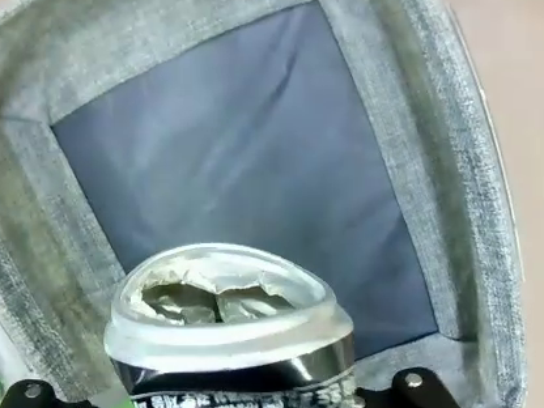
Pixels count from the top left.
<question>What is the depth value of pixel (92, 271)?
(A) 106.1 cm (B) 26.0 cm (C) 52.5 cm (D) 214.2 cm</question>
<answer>(B)</answer>
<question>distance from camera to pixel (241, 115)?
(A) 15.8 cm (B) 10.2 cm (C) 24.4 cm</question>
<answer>(C)</answer>
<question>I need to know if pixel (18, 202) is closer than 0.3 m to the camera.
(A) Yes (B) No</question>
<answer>(A)</answer>
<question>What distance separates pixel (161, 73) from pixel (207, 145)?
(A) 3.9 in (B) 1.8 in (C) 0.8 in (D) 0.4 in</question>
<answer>(B)</answer>
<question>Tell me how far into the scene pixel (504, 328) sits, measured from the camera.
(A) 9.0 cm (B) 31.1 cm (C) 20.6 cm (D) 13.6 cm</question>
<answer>(C)</answer>
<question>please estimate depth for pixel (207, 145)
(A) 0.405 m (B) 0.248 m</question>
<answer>(B)</answer>
